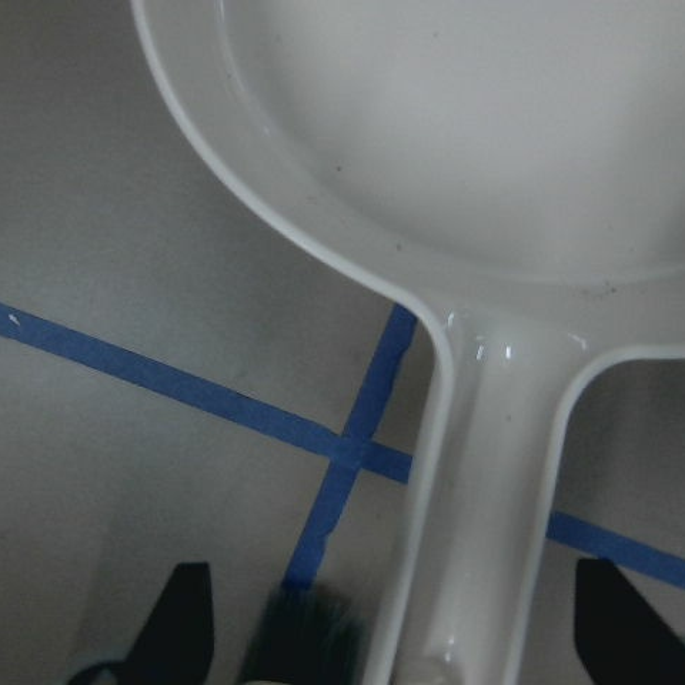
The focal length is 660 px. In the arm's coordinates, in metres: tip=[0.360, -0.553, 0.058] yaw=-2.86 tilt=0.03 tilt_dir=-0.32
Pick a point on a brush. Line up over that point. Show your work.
Brush: at (306, 642)
Where the gripper would land: (392, 583)
Offset right in the picture ≈ -0.027 m
Offset up in the picture ≈ -0.047 m
Picture right, in the arm's axes = (cos(yaw), sin(yaw)) = (cos(-2.86), sin(-2.86)) = (-0.961, -0.278)
Picture up, in the arm's axes = (-sin(yaw), cos(yaw)) = (0.278, -0.961)
Move = offset right × picture right + offset up × picture up = -0.027 × (-0.961, -0.278) + (-0.047) × (0.278, -0.961) = (0.013, 0.053) m
Target = tip + move = (0.360, -0.553) + (0.013, 0.053) = (0.373, -0.500) m
Distance to move = √(0.013² + 0.053²) = 0.055 m
Lined up before the move (within 0.02 m)? 0.055 ≥ 0.02, so no
